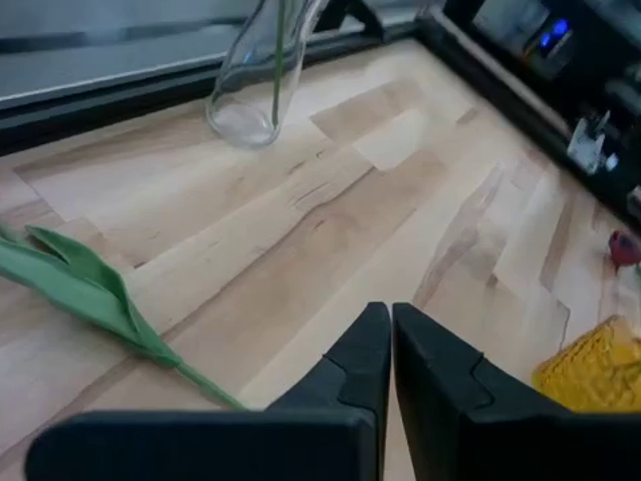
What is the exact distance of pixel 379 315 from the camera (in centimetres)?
9.4

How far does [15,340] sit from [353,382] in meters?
0.193

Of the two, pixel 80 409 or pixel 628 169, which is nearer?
pixel 80 409

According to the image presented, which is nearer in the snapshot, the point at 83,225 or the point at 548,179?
the point at 83,225

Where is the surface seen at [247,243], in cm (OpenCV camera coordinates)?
(-4.6, 0.2, 28.2)

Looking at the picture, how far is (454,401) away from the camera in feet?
0.193

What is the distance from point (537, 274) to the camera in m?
0.408

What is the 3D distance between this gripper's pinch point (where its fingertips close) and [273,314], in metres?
0.159

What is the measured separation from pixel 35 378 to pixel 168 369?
0.176ft

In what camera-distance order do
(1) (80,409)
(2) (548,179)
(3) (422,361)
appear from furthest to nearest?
1. (2) (548,179)
2. (1) (80,409)
3. (3) (422,361)

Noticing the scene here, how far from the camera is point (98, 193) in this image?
10.16 inches

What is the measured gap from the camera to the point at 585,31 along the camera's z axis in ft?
2.612

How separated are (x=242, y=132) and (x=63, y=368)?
7.95 inches

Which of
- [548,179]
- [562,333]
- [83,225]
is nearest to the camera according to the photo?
[83,225]

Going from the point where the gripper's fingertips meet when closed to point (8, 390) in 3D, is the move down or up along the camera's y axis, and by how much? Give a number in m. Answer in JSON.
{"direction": "down", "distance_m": 0.042}

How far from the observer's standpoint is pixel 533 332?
35.4 centimetres

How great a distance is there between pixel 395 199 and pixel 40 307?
0.268 metres

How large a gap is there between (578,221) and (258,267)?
17.43 inches

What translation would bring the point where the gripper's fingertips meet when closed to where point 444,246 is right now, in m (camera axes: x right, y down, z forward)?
(0.089, -0.015, 0.261)

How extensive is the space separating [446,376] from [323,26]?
1.755 ft

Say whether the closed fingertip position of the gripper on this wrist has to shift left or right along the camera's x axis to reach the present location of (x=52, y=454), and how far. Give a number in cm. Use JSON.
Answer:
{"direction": "left", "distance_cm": 4.0}

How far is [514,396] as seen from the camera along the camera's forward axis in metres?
0.059

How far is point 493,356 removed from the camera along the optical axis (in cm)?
31.6

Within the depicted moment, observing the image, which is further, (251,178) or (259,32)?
(251,178)

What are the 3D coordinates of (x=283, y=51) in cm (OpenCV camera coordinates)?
(-2.4, -12.7, 29.3)

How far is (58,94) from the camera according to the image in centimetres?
26.8

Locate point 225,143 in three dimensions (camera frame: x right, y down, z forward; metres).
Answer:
(-0.070, -0.072, 0.328)
